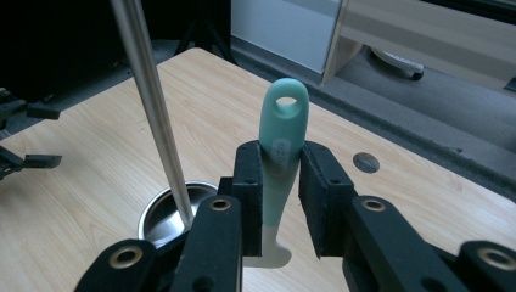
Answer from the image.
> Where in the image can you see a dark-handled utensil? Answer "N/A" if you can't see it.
N/A
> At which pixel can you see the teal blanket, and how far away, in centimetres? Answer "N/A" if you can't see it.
N/A
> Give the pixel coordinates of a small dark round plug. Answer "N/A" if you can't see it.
<365, 162>
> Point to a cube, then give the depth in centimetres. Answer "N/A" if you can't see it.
N/A
